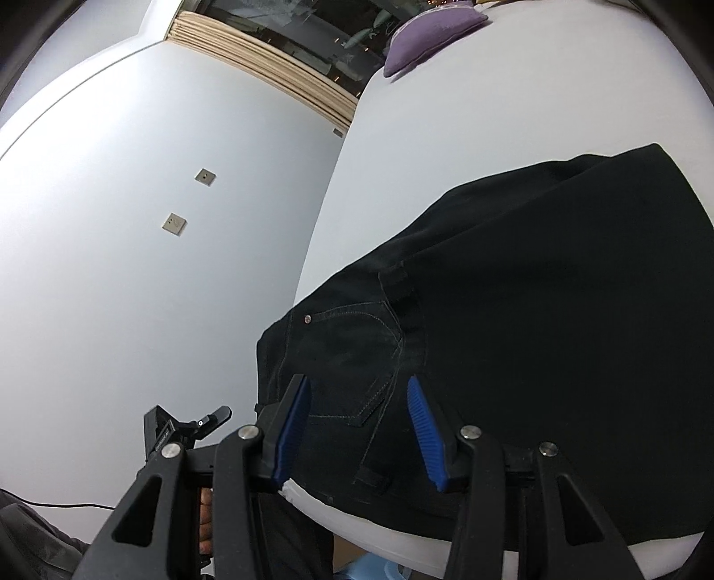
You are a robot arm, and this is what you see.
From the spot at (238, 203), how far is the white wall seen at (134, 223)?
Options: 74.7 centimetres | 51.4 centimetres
51.4 centimetres

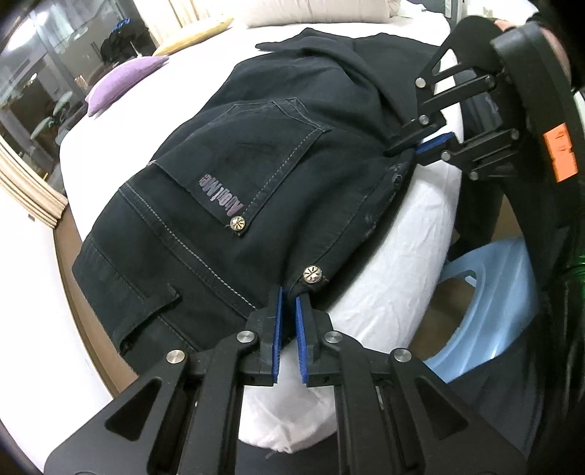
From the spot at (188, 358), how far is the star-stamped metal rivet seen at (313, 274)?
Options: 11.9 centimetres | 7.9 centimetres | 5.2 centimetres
7.9 centimetres

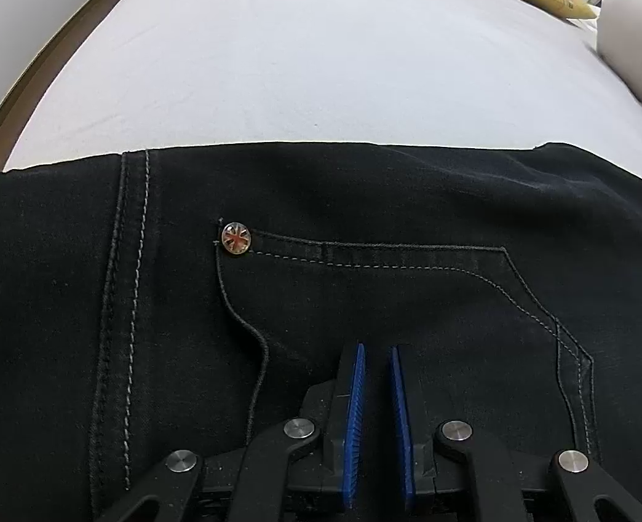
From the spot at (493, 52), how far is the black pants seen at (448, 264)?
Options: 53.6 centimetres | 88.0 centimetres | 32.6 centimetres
32.6 centimetres

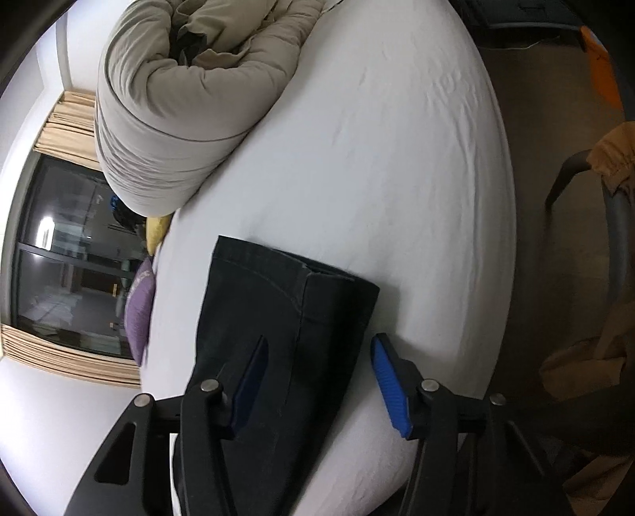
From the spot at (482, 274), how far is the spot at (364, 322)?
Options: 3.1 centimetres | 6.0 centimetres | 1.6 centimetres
6.0 centimetres

